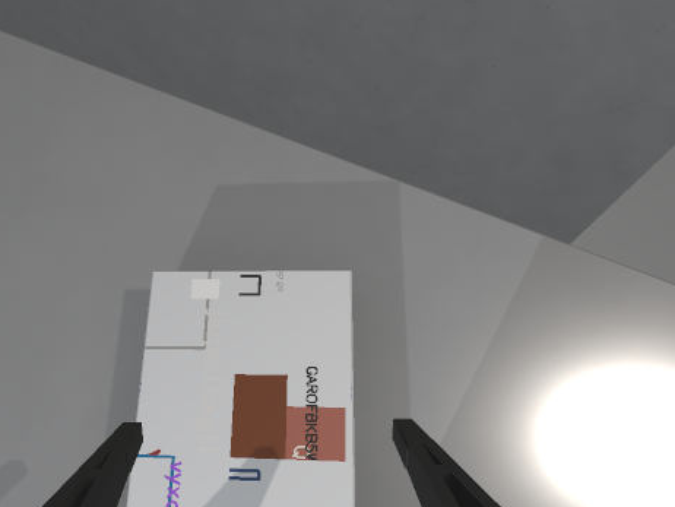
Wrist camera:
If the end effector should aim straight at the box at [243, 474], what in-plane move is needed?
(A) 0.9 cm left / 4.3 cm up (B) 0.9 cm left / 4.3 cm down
B

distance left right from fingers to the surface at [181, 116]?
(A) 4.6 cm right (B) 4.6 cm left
B

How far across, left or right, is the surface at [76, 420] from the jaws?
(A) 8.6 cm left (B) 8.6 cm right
A

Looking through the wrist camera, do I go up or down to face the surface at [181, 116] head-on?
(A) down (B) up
B

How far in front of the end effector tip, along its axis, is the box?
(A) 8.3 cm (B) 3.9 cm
B

